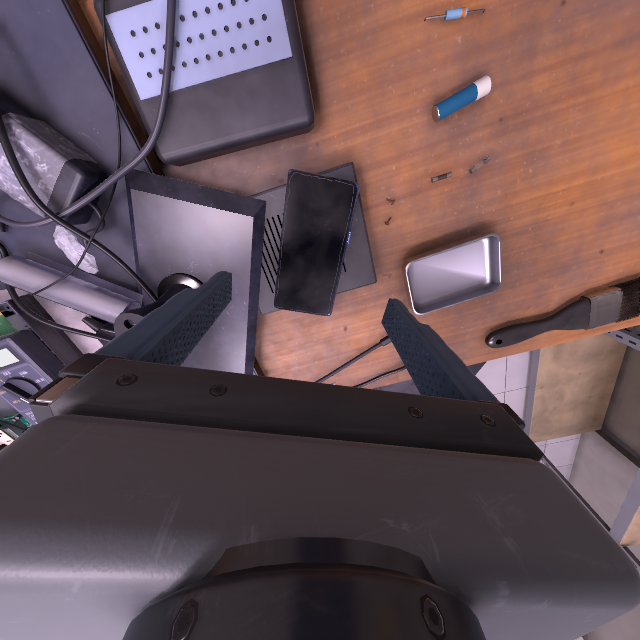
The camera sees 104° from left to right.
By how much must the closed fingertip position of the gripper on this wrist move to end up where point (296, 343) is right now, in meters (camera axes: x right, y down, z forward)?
(-0.026, 0.051, 0.149)

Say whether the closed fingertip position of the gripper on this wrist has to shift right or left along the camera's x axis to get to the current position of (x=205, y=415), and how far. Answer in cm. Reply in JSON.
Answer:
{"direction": "left", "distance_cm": 2.1}

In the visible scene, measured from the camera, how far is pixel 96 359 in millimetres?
84

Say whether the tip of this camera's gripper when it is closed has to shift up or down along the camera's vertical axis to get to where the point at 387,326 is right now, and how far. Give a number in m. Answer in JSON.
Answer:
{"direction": "down", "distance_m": 0.023}

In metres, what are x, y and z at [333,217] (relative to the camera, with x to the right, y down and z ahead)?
(0.014, -0.105, 0.254)

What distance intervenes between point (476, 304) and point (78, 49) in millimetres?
474

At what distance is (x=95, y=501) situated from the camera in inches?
1.64

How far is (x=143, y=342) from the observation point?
98 mm

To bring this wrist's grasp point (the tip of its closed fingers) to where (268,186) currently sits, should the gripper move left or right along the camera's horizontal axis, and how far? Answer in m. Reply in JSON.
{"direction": "left", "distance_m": 0.048}

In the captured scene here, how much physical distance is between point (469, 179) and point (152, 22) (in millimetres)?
308

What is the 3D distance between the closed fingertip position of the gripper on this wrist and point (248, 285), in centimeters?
10.6

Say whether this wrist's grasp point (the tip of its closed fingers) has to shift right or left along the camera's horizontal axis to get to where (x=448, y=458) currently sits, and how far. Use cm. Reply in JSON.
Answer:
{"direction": "right", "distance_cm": 4.0}

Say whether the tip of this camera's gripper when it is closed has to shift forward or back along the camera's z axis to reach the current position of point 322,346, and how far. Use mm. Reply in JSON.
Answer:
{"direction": "forward", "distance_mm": 152}

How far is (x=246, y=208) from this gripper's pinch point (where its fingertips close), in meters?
0.122

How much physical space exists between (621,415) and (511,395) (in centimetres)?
51.5

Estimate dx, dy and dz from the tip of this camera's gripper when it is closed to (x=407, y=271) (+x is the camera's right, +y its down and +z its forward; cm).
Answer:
(11.1, -4.0, 8.6)

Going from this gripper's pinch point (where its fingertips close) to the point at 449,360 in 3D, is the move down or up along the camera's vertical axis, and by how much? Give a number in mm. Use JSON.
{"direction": "down", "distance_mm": 39}

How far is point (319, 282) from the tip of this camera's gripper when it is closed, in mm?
82

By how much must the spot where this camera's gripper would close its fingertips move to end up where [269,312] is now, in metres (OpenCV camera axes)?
(-0.056, 0.008, 0.103)

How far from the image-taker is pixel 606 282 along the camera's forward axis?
32.7cm
